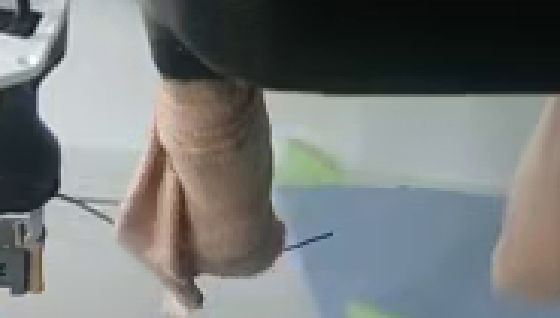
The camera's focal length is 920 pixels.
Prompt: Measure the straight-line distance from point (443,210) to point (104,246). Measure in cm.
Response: Close to 43.4 cm.

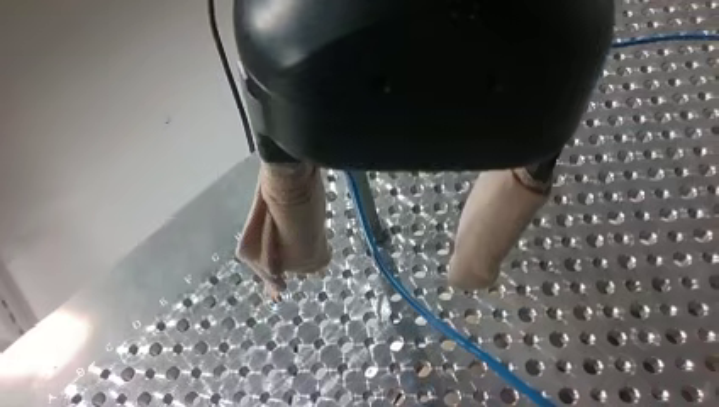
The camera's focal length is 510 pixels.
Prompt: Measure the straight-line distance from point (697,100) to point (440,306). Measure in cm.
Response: Close to 21.4 cm.

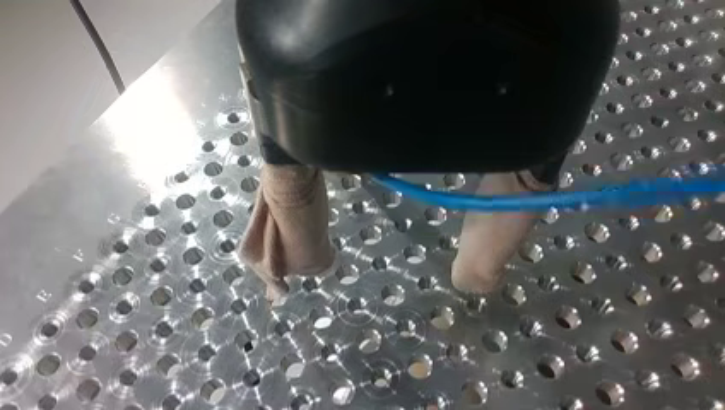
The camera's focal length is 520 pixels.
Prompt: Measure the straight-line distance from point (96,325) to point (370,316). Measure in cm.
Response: Close to 10.4 cm.

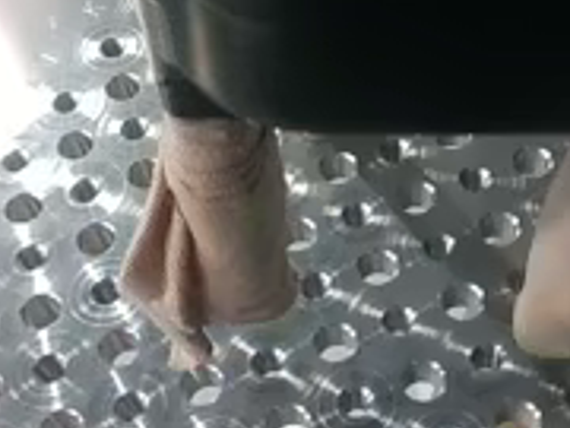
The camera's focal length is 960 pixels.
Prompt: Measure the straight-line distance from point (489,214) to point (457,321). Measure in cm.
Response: Close to 2.8 cm.

